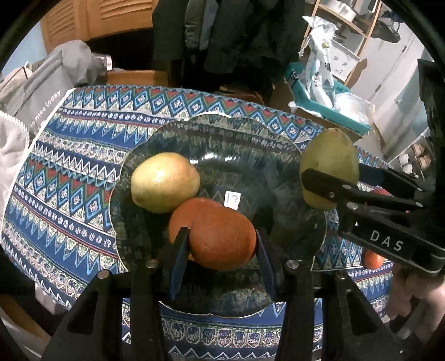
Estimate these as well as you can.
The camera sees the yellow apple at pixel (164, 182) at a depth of 16.2 cm.
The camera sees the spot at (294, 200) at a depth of 20.1 cm.
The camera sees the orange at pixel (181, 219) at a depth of 14.8 cm.
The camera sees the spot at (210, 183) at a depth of 22.4 cm.
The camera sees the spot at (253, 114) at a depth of 28.0 cm.
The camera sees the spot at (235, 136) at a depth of 22.8 cm.
